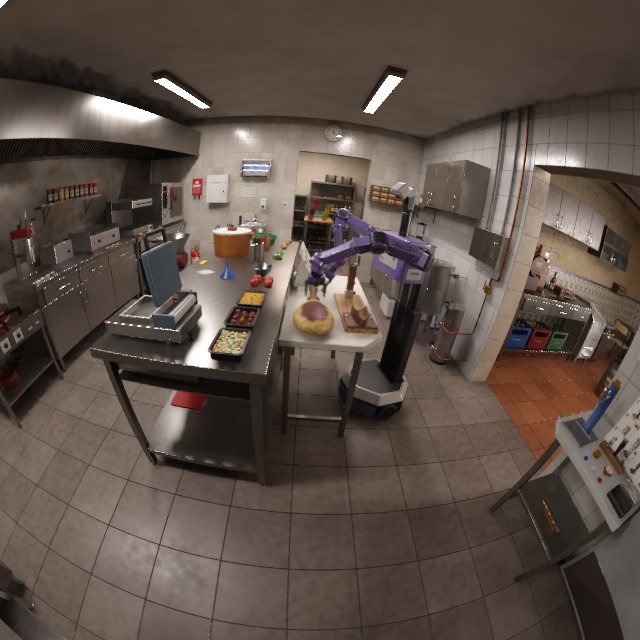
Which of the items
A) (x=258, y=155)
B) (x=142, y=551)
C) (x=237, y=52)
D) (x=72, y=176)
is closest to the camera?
(x=142, y=551)

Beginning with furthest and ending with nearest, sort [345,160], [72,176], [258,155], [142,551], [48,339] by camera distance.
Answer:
[345,160] > [258,155] > [72,176] > [48,339] > [142,551]

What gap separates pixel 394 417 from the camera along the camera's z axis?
6.360ft

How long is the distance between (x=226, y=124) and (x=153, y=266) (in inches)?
155.79

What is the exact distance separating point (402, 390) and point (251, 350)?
50.61 inches

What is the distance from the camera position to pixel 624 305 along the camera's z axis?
298.8cm

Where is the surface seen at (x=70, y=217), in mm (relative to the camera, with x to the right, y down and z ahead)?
(-2950, -1212, 2098)

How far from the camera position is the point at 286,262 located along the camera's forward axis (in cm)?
215.6

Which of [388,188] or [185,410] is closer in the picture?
[185,410]

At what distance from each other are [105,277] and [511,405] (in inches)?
171.52

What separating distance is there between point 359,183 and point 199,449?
22.449ft

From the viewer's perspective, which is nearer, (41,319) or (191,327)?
(191,327)

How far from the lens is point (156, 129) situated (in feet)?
7.356

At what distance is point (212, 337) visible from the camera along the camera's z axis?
3.518 feet

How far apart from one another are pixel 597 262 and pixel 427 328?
324.0 cm

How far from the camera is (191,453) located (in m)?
1.263

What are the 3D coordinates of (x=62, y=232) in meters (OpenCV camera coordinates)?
(-2.963, -1.007, 2.022)

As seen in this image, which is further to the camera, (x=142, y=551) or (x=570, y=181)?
(x=570, y=181)

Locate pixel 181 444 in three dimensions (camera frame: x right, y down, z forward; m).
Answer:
(-0.786, 0.707, 1.300)

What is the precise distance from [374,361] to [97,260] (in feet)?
9.491

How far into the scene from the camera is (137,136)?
6.425 feet

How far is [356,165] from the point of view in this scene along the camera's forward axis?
617.0 centimetres

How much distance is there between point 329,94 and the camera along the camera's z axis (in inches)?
92.49
